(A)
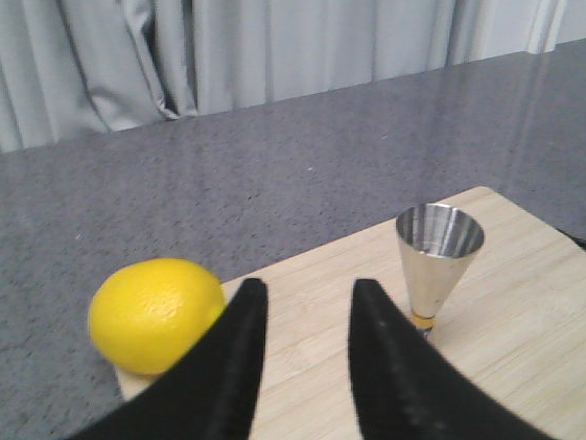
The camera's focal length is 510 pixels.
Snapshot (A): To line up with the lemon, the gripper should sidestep left.
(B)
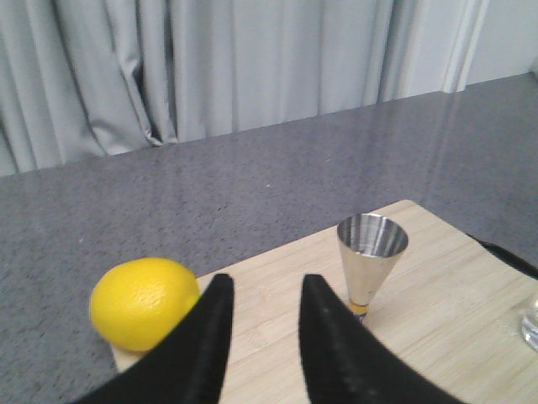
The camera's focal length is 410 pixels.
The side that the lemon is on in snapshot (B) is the left.
